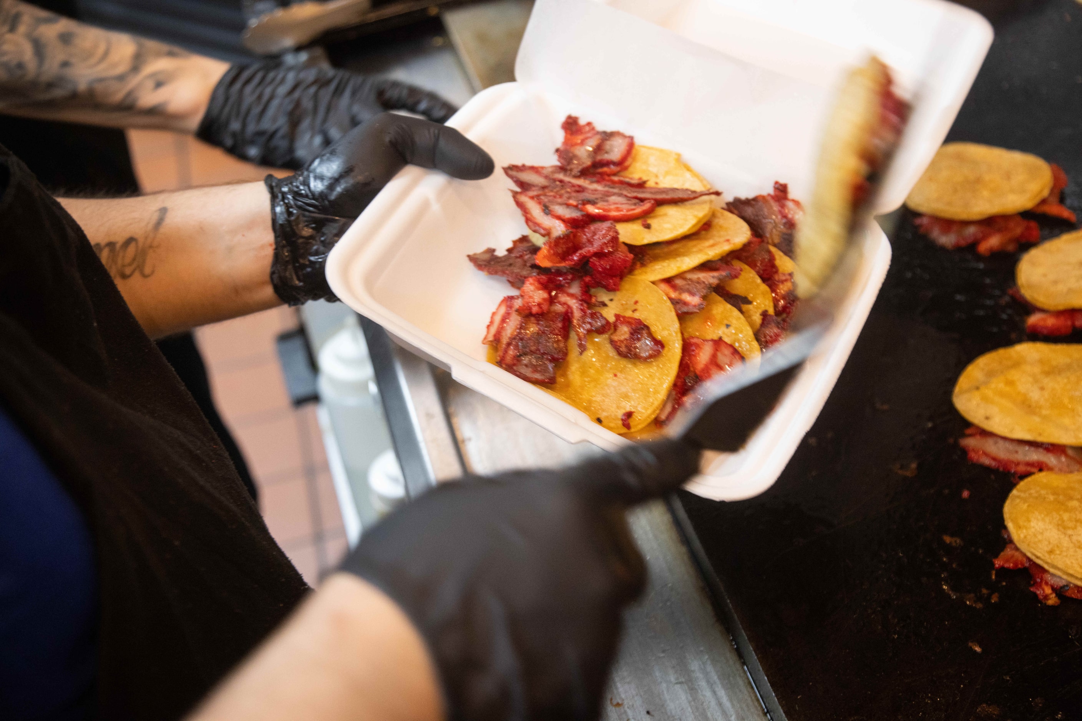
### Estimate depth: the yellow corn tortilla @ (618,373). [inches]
roughly 14.7 inches

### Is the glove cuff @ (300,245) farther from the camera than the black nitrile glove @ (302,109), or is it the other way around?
the black nitrile glove

